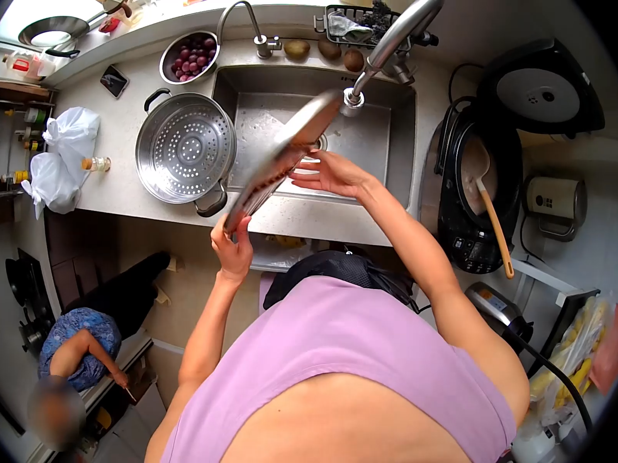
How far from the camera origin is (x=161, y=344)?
1574 millimetres

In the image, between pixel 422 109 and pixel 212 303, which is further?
pixel 422 109

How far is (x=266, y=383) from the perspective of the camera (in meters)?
0.214

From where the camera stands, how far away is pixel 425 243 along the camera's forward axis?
36.1 centimetres

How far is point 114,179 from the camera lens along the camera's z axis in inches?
21.55

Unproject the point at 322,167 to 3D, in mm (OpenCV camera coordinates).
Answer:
(29, -129, 464)

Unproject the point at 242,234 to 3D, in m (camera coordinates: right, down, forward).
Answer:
(-0.101, 0.005, 0.356)

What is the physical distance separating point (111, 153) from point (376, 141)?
35.31 inches

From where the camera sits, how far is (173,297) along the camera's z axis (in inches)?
58.65

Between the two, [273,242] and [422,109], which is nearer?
[422,109]

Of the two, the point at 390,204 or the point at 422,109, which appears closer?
the point at 390,204

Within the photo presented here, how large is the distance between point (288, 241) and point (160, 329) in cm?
154.6

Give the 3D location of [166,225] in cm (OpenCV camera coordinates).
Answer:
(-93.1, -3.4, 136.2)

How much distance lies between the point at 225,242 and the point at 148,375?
2.260 meters

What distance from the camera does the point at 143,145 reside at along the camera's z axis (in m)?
0.515

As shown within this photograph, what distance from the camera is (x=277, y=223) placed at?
1.924 ft

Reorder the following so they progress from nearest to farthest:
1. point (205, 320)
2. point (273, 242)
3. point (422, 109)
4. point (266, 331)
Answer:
1. point (266, 331)
2. point (205, 320)
3. point (422, 109)
4. point (273, 242)

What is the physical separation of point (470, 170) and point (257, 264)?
676 mm

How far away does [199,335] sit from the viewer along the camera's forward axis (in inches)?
13.58

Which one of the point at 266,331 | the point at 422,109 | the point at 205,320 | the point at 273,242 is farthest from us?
the point at 273,242

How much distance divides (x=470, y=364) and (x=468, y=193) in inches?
17.45

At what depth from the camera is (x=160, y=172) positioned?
55.3cm

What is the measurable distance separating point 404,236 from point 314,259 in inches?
7.29
